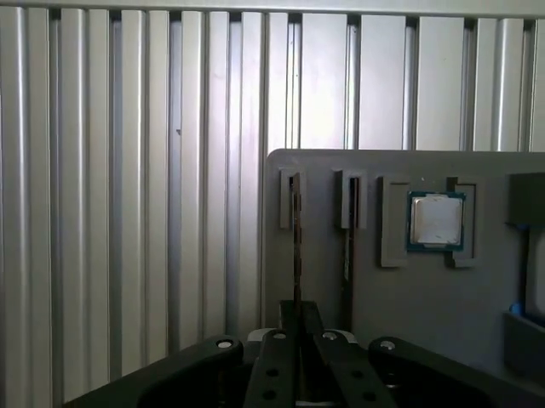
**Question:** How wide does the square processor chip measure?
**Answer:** 0.035 metres.

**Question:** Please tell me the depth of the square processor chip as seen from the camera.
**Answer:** 0.209 metres.

